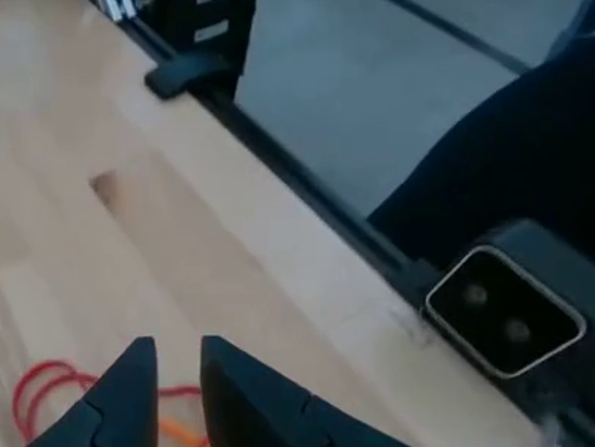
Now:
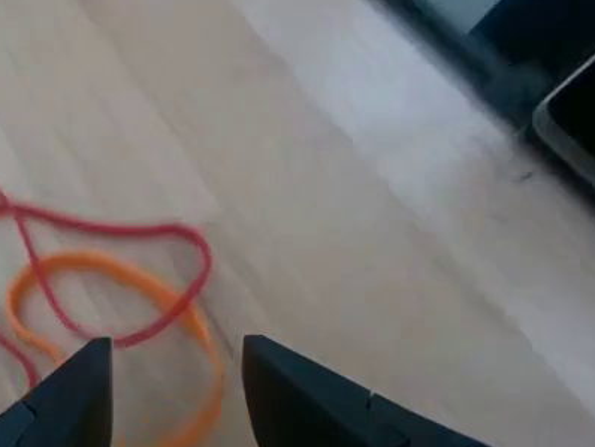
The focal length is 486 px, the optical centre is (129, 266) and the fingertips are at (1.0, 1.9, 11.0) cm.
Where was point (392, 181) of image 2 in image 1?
[337, 347]
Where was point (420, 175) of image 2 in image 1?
[356, 343]
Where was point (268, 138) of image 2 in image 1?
[249, 317]
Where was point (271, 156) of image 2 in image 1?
[252, 331]
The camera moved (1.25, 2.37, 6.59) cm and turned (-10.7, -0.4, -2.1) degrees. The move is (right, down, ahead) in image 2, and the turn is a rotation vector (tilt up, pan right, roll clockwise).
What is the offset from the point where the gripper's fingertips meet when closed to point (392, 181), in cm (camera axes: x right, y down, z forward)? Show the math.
In image 1: (337, 347)
Lens distortion: small
Without the rotation = (337, 347) rotated by (10.7, 0.4, 2.1) degrees = (336, 263)
Disparity in y = 263 - 181 = 82 px
Pixels from centre = 263 - 266 = -3 px
Depth = (focal length * move down - pixels from centre * move ahead) / disparity = (486 * 2.37 - (-3) * 6.59) / 82 = (1151.82 - (-19.77)) / 82 = 1171.59 / 82 = 14.3 cm
Right of the camera = (x - centre x) * depth / focal length = (392 - 129) * 14.3 / 486 = 7.7 cm
Down from the camera = (y - centre y) * depth / focal length = (181 - 266) * 14.3 / 486 = -2.5 cm
Offset = (right, down, depth) - fingertips = (7.7, -2.5, 14.3) - (1.0, 1.9, 11.0) = (6.7, -4.4, 3.3) cm
Between the fingers? no
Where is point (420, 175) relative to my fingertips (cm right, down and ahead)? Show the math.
In image 1: (356, 343)
Lens distortion: small
Without the rotation = (356, 343) rotated by (10.7, 0.4, 2.1) degrees = (356, 260)
Disparity in y = 260 - 175 = 85 px
Pixels from centre = 260 - 266 = -6 px
Depth = (focal length * move down - pixels from centre * move ahead) / disparity = (486 * 2.37 - (-6) * 6.59) / 85 = (1151.82 - (-39.54)) / 85 = 1191.36 / 85 = 14.0 cm
Right of the camera = (x - centre x) * depth / focal length = (420 - 129) * 14.0 / 486 = 8.4 cm
Down from the camera = (y - centre y) * depth / focal length = (175 - 266) * 14.0 / 486 = -2.6 cm
Offset = (right, down, depth) - fingertips = (8.4, -2.6, 14.0) - (1.0, 1.9, 11.0) = (7.4, -4.5, 3.0) cm
Between the fingers? no
